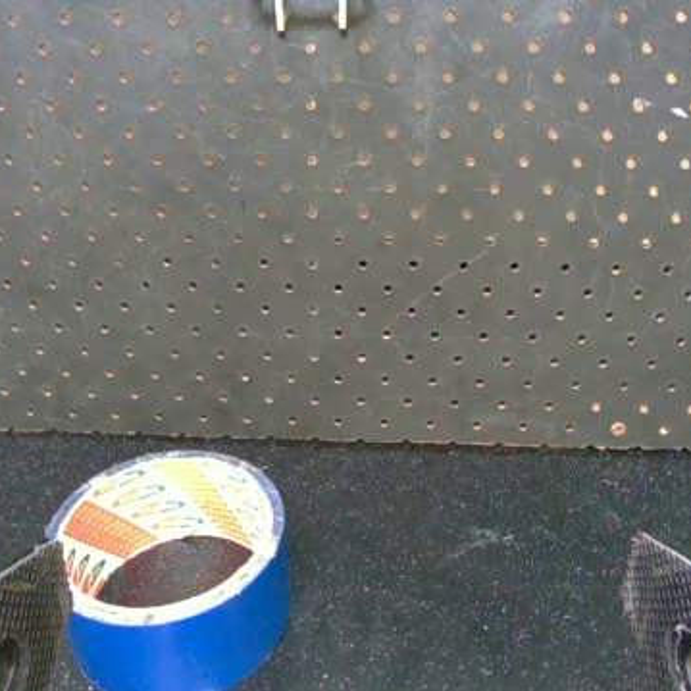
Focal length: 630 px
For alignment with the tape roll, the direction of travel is left.
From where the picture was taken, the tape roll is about 213 mm away.
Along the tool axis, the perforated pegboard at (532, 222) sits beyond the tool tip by 225 mm.
